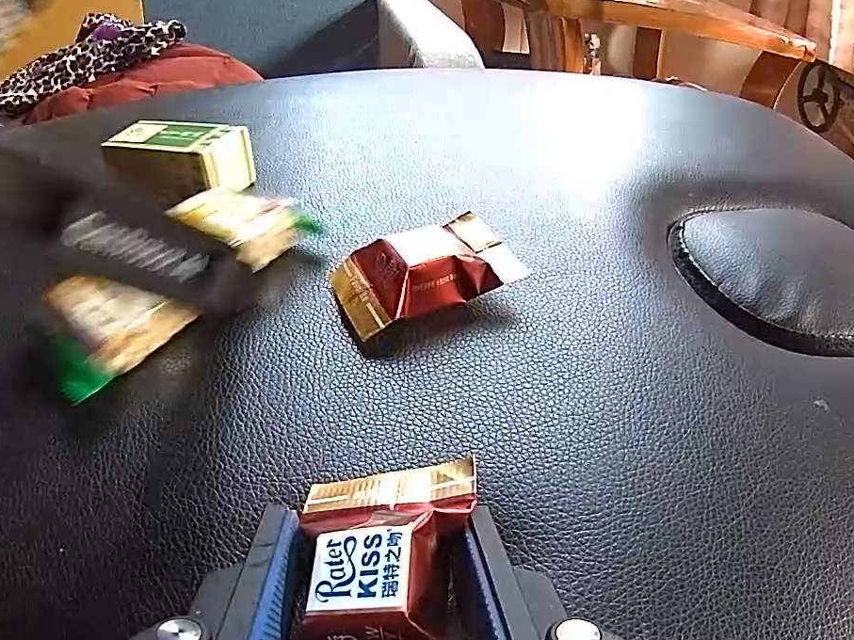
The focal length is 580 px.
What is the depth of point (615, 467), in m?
0.142
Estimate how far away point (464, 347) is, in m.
0.177
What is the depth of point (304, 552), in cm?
11.4
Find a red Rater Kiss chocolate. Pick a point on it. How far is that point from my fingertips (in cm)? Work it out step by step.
Where the fingertips would meet: at (374, 533), depth ≈ 12.9 cm
Red Rater Kiss chocolate: at (416, 271), depth ≈ 17.6 cm
Ahead = object depth − fingertip depth = 17.6 − 12.9 = 4.7 cm
Right of the fingertips ≈ 1.3 cm
Down from the fingertips ≈ -6.8 cm
Distance = √(ahead² + right² + down²) = √(4.7² + 1.3² + (-6.8)²) = 8.4 cm
